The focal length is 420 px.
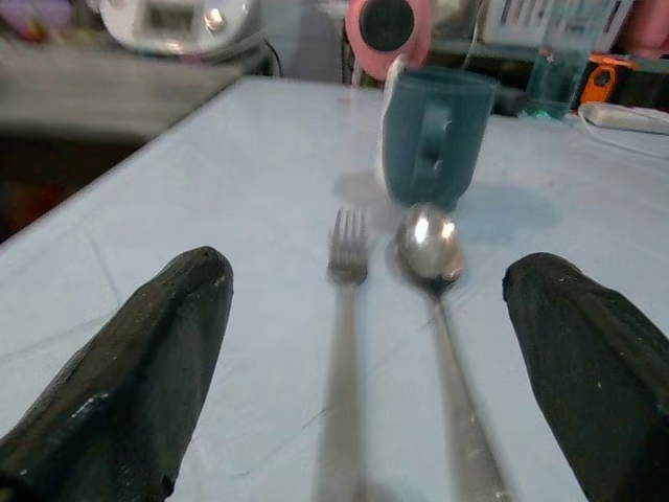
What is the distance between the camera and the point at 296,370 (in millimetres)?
186

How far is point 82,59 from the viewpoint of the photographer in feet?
2.654

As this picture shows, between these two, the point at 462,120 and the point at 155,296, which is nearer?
the point at 155,296

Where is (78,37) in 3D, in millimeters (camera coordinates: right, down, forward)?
(-538, -436, 897)

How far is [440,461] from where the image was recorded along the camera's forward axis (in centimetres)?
15.2

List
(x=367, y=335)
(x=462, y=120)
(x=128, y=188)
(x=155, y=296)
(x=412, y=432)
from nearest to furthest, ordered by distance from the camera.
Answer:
(x=155, y=296), (x=412, y=432), (x=367, y=335), (x=462, y=120), (x=128, y=188)

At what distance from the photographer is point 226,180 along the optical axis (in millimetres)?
365

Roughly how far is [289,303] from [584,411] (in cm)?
16.6

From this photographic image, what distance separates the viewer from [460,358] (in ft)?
0.647

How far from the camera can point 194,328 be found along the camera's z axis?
7.8 centimetres

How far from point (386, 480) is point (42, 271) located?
218 mm

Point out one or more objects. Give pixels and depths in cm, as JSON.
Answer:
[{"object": "spoon", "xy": [435, 282], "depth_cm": 24.5}, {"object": "fork", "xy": [344, 314], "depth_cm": 21.9}]

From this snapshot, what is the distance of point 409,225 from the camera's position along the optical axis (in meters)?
0.284

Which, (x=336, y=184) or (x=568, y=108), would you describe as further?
(x=568, y=108)

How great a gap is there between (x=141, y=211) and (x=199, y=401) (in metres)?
0.258

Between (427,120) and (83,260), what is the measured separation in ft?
0.748

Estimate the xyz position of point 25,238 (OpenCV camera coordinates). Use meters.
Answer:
(-0.196, -0.003, 0.270)

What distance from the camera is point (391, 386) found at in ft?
0.593
